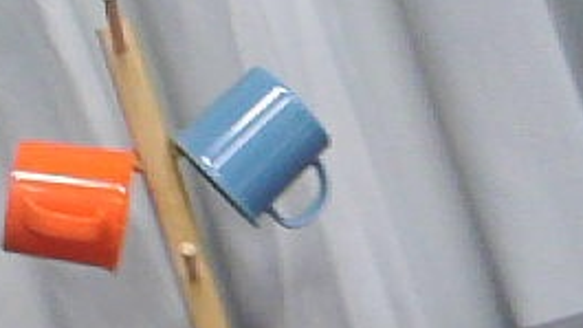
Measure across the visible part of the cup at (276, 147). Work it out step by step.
Actual span ~ 7.4 cm
Endpoints: (224, 197), (312, 114)
Span in the image = sqrt((312 - 224)**2 + (197 - 114)**2) = 121 px
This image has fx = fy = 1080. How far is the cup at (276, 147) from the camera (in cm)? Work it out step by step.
Depth = focal length * actual span / span in the image = 1080 * 7.4 / 121 = 66.0 cm
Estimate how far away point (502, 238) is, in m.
0.809
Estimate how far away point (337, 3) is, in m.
0.826
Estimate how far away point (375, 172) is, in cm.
82.5
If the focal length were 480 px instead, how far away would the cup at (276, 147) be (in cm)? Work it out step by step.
Depth = focal length * actual span / span in the image = 480 * 7.4 / 121 = 29.4 cm
